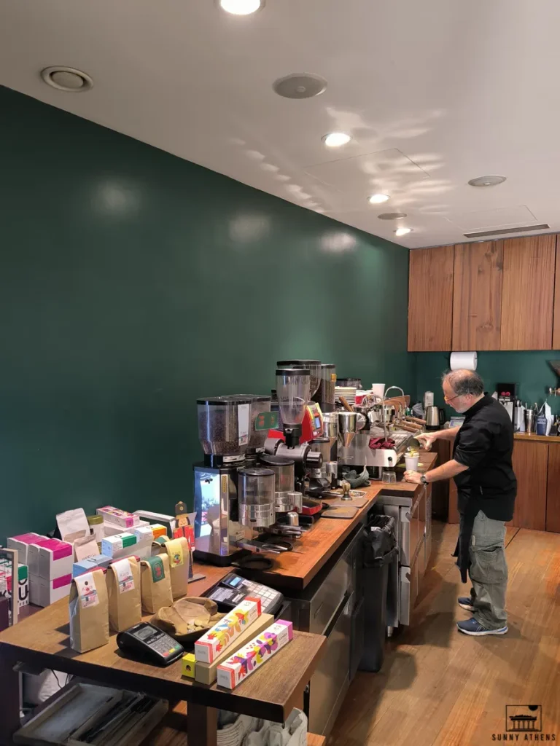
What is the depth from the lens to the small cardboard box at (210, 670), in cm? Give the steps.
Edge pixels: (263, 613), (196, 682)
True size across the line of sight ≈ 22.3 cm
Size in the image = √((263 - 196)² + (682 - 613)²) = 96 px
Focal length ≈ 540 px
Depth = focal length · true size / size in the image = 540 · 22.3 / 96 = 125.4 cm
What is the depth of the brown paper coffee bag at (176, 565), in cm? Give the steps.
Edge pixels: (175, 538), (184, 596)
True size across the line of sight ≈ 18.2 cm
Size in the image = √((184 - 175)² + (596 - 538)²) = 59 px
Depth = focal length · true size / size in the image = 540 · 18.2 / 59 = 166.6 cm
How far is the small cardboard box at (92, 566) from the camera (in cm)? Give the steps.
Edge pixels: (72, 571), (113, 560)
True size across the line of sight ≈ 12.3 cm
Size in the image = √((113 - 72)² + (571 - 560)²) = 42 px
Depth = focal length · true size / size in the image = 540 · 12.3 / 42 = 158.1 cm
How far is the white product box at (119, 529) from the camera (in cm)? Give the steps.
Edge pixels: (103, 529), (149, 524)
True size across the line of sight ≈ 18.2 cm
Size in the image = √((149 - 103)² + (529 - 524)²) = 46 px
Depth = focal length · true size / size in the image = 540 · 18.2 / 46 = 213.7 cm
